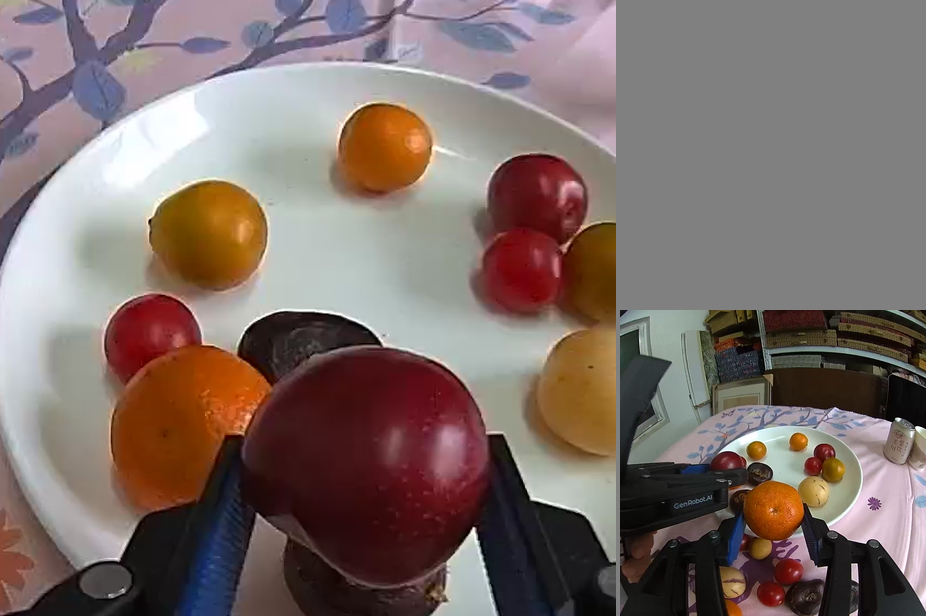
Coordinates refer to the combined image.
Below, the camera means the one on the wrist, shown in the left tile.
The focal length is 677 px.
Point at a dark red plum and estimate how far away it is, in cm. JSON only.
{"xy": [371, 462], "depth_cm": 9.6}
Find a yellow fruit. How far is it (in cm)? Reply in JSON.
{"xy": [603, 390], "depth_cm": 19.2}
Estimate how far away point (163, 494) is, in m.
0.15
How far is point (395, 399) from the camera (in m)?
0.10
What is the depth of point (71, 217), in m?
0.22
